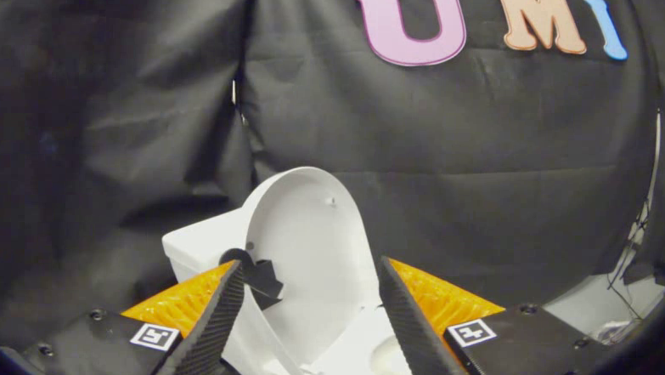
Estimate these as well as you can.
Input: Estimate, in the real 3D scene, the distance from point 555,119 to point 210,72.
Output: 92.0 cm
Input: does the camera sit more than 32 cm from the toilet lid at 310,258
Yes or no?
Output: yes
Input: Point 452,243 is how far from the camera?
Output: 73.1 cm
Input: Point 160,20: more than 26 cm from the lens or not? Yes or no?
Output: yes
